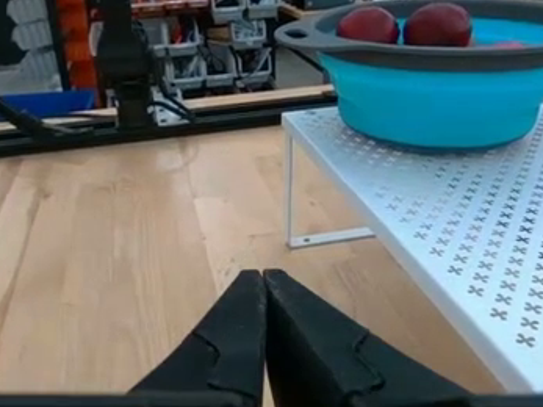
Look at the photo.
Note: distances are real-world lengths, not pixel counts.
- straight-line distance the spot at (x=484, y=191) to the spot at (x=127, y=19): 21.3 inches
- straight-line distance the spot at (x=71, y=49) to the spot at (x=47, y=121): 81.5 inches
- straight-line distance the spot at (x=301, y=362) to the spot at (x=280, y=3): 97.0 inches
